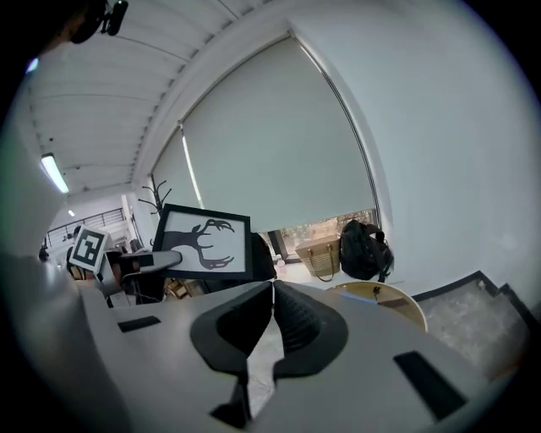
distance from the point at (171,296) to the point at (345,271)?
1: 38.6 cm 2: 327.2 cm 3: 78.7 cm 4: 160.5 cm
2
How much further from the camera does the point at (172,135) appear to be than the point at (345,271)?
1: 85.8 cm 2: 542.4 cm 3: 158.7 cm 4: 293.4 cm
1
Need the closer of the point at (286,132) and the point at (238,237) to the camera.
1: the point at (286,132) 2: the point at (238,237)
2
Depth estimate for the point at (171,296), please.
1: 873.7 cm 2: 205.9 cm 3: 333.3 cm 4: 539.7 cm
2
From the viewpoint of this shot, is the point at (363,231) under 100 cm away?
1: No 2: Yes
2
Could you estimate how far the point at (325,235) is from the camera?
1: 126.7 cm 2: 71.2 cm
1
